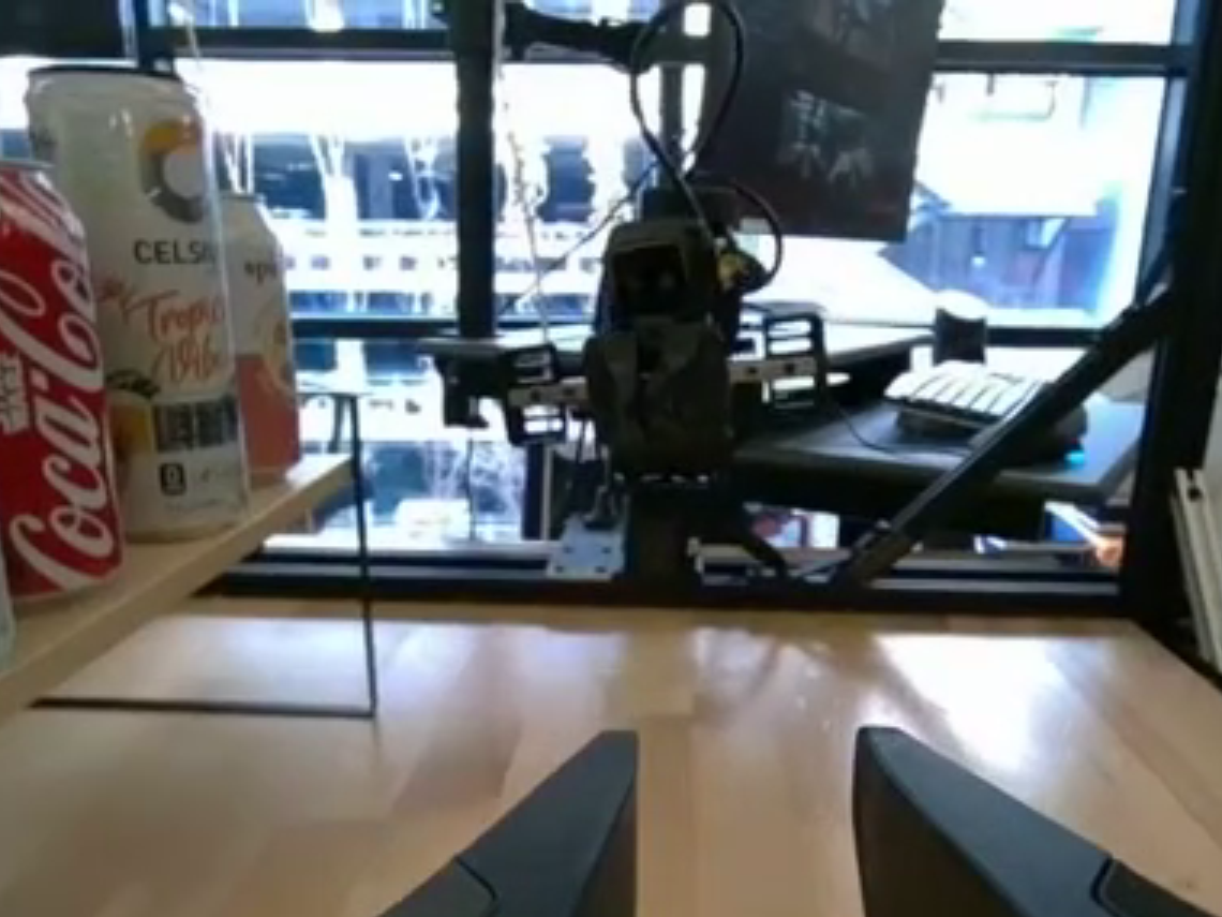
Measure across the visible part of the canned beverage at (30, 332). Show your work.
True span ≈ 11.7 cm
Edge pixels: (1, 159), (76, 593)
Apparent span = √((76 - 1)² + (593 - 159)²) = 440 px
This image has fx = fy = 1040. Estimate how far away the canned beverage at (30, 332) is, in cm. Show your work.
Distance from the camera = focal length · true span / apparent span = 1040 · 11.7 / 440 = 27.7 cm
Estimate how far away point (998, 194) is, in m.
3.353
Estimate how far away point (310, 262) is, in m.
3.391
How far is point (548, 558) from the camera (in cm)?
82.4
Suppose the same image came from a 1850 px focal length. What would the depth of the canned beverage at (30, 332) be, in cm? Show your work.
Distance from the camera = focal length · true span / apparent span = 1850 · 11.7 / 440 = 49.2 cm
